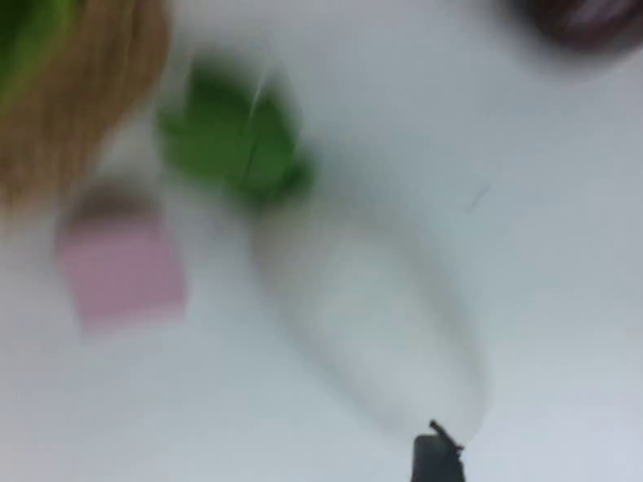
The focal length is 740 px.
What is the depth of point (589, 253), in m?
0.342
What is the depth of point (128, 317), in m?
0.256
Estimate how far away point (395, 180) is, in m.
0.313
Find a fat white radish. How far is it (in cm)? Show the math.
Location: (368, 313)
Edges: (325, 367), (425, 271)
Span in the image = √((425 - 325)² + (367 - 271)²) = 139 px
Actual span ≈ 6.0 cm
Distance = focal length · actual span / span in the image = 740 · 6.0 / 139 = 31.9 cm
